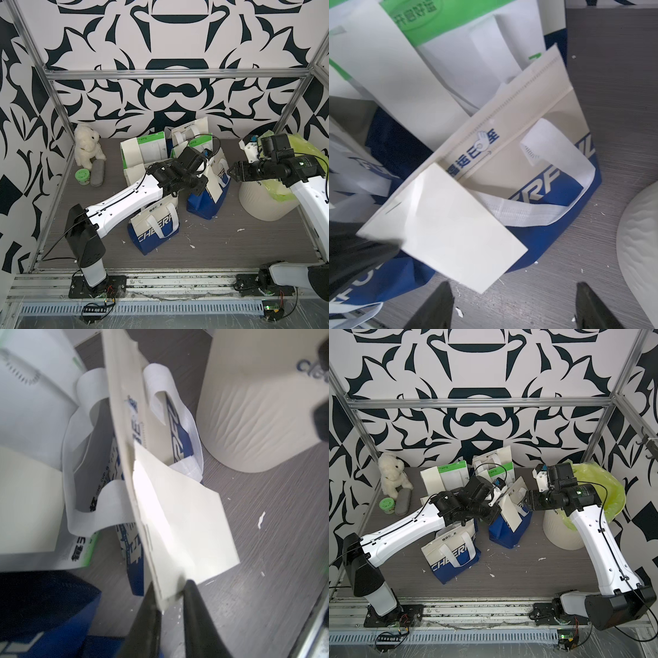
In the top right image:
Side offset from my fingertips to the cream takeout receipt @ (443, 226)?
Close to 6.4 cm left.
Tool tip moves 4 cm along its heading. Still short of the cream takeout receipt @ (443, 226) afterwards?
yep
